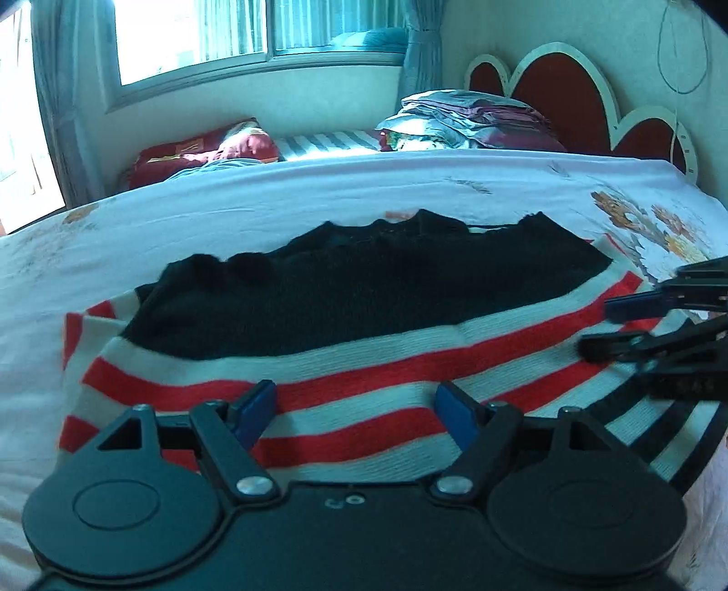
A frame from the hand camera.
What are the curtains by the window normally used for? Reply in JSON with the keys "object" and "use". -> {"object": "curtains", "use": "blocking light and giving privacy"}
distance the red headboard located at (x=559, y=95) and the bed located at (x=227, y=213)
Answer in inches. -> 61.6 in
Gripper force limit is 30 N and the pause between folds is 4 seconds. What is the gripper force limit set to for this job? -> The gripper force limit is set to 30 N.
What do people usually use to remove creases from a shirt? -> An iron
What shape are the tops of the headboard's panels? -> The tops of the headboard's panels are rounded arches.
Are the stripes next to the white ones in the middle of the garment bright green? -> No, the stripes next to the white ones in the middle of the garment are red.
